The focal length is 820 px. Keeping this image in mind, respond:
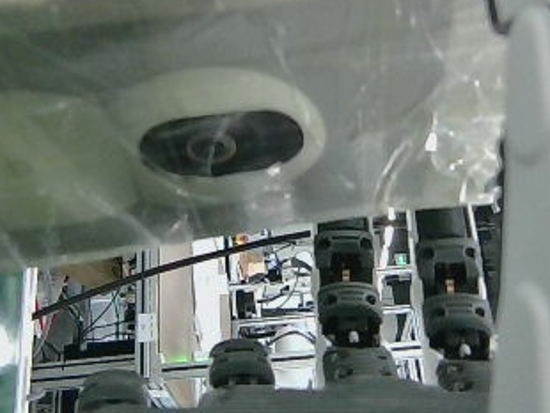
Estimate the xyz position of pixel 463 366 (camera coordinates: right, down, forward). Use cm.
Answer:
(4.6, 3.9, 20.3)

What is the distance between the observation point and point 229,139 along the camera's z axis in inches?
6.95

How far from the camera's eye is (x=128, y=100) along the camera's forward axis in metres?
0.163

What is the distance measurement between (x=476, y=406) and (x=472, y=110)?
6.5 cm

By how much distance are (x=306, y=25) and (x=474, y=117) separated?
4.2cm

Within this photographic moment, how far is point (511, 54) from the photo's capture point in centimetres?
9.3

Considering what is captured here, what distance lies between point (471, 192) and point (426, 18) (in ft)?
0.190

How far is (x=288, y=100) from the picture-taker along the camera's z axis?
151 millimetres

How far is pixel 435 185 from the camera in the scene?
6.93 inches

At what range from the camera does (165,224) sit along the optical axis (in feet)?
0.671

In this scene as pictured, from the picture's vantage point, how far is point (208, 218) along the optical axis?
0.207m

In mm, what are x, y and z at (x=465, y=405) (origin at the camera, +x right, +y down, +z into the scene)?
(25, 26, 111)

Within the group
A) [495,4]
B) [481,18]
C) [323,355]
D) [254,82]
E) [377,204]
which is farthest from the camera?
[323,355]

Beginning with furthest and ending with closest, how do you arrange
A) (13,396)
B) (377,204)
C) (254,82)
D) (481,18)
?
1. (13,396)
2. (377,204)
3. (254,82)
4. (481,18)

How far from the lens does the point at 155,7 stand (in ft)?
0.428

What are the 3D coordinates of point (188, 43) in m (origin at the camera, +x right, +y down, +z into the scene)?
(-0.016, -0.030, 0.148)

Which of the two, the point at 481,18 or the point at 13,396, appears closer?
the point at 481,18

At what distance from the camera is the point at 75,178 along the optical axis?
182 millimetres

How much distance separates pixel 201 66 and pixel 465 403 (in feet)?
0.263

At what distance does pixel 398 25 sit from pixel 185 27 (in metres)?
0.037

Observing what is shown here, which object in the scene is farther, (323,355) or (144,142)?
(323,355)

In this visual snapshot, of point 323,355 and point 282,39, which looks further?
point 323,355
